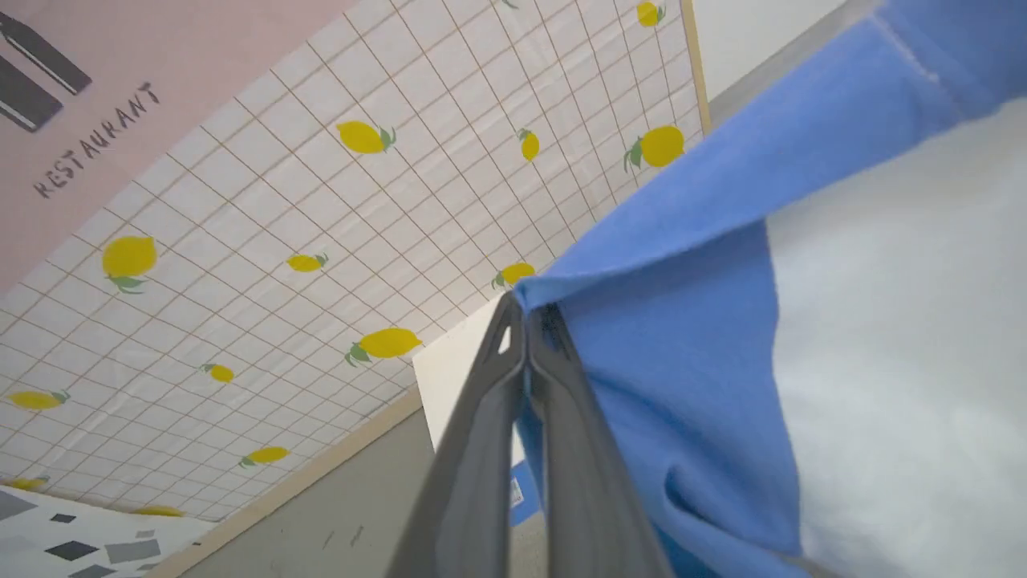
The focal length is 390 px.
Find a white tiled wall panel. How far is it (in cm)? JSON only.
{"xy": [321, 201], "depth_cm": 52.4}
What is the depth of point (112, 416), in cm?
58.0
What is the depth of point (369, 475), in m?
0.827
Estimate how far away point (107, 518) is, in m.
0.684
